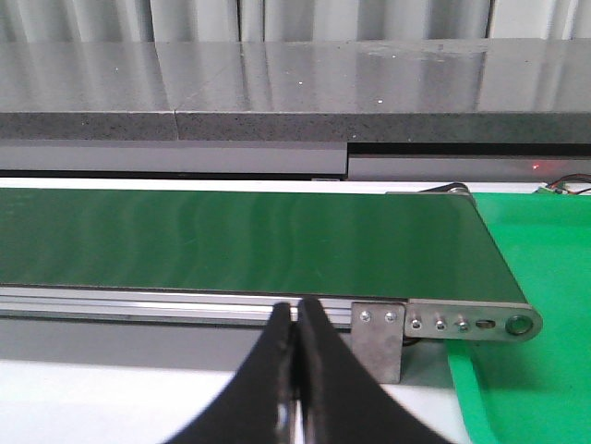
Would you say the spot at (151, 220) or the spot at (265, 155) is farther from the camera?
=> the spot at (265, 155)
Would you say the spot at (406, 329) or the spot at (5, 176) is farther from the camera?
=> the spot at (5, 176)
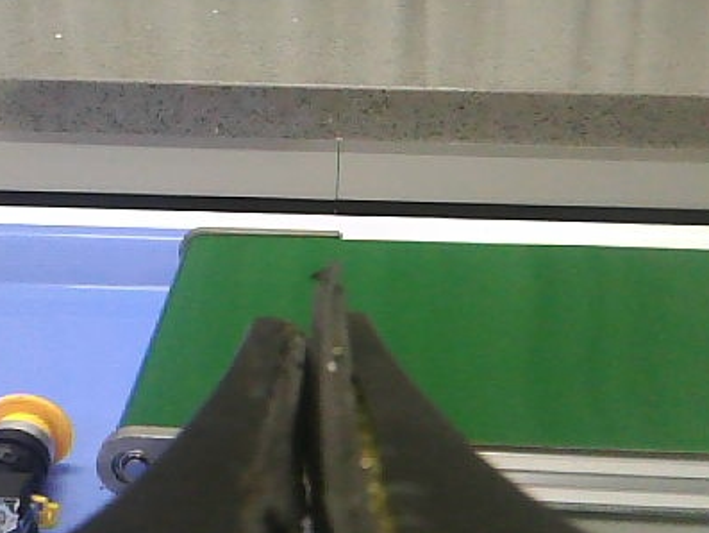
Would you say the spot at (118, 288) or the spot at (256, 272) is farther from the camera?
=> the spot at (118, 288)
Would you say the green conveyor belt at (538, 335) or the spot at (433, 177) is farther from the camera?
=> the spot at (433, 177)
